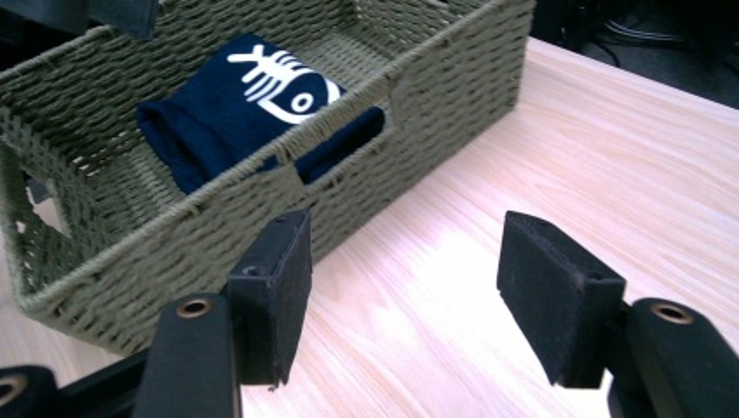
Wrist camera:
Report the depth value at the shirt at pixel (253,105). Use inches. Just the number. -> 13.7
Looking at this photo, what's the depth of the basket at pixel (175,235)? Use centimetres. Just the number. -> 20.3
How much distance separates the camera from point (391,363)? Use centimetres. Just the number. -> 25.2
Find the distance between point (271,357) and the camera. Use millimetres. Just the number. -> 73
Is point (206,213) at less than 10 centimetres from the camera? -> no
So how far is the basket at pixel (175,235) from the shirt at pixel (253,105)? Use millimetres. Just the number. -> 182
